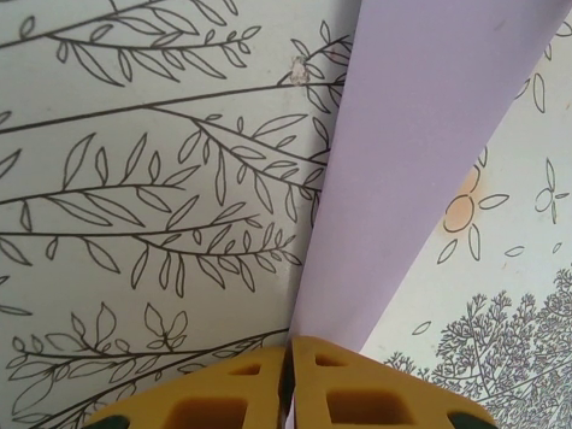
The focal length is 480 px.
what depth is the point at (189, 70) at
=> ~6.6 centimeters
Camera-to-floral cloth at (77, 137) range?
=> ~6.2 centimeters
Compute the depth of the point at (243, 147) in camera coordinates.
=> ~7.5 centimeters
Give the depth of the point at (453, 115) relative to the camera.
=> ~9.4 centimeters
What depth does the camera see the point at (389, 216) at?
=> ~9.5 centimeters
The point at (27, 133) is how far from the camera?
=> ~5.9 centimeters
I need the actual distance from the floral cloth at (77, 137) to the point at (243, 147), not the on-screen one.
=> ~2.5 centimeters
